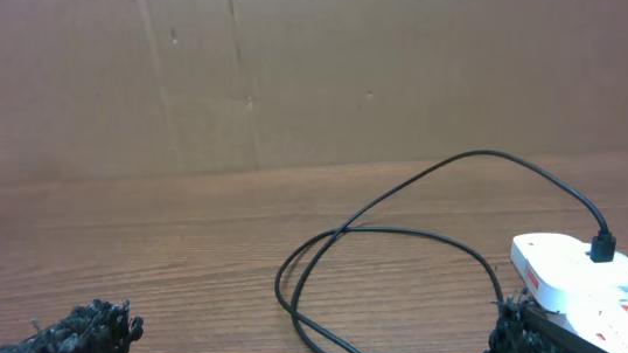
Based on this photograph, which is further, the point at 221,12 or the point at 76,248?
the point at 221,12

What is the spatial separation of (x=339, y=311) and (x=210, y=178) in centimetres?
38.3

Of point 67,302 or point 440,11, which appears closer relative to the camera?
point 67,302

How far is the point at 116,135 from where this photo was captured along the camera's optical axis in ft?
2.143

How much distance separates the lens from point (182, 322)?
1.137ft

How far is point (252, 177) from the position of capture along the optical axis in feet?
2.068

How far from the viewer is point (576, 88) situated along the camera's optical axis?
55.2 centimetres

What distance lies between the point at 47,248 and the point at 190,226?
0.190 meters

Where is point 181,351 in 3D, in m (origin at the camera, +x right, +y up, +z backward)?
(-0.112, -0.148, -0.317)

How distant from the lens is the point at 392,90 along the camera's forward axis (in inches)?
22.83

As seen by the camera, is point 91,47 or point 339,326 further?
point 91,47

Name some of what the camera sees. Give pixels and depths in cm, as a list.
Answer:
- charger (574, 271): 27.5 cm
- brown cardboard wall (293, 69): 58.1 cm

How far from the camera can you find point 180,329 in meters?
0.339

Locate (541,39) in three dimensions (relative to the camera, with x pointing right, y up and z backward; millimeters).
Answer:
(319, 193, -531)

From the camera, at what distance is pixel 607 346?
250 mm

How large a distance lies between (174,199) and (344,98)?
0.306 meters

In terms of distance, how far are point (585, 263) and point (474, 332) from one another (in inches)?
3.84

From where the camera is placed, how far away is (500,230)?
42.2 cm
